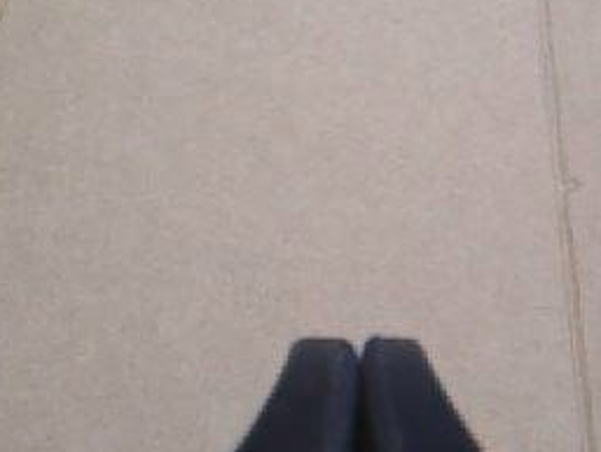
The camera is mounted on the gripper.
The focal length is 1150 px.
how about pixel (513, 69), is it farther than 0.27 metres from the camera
yes
